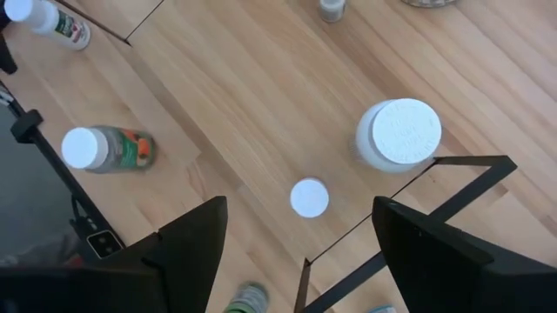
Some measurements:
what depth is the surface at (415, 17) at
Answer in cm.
About 38.4 cm
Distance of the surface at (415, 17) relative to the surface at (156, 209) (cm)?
About 47.2 cm
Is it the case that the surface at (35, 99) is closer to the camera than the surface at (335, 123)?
No
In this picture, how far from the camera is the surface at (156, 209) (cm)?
About 44.2 cm
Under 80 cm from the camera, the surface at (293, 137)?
Yes
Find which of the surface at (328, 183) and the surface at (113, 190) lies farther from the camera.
The surface at (113, 190)
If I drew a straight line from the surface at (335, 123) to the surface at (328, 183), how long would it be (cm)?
About 7.7 cm
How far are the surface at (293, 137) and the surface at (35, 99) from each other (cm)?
About 46.8 cm
